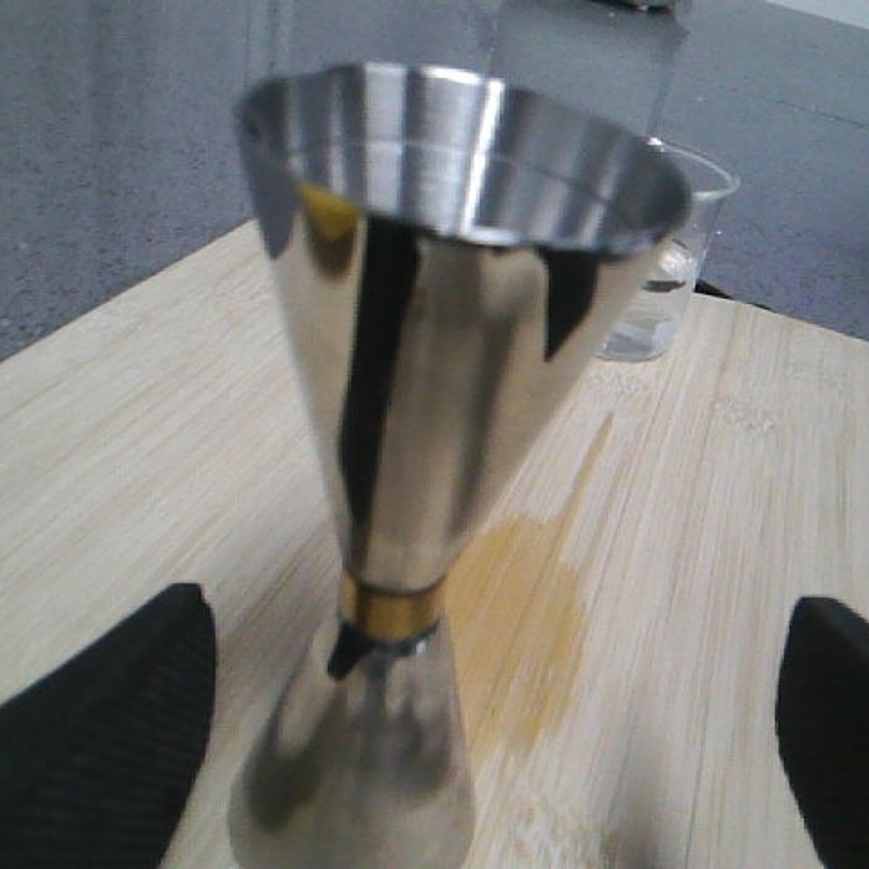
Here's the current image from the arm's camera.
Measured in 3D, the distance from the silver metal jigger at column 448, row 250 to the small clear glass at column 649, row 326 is 223 mm.
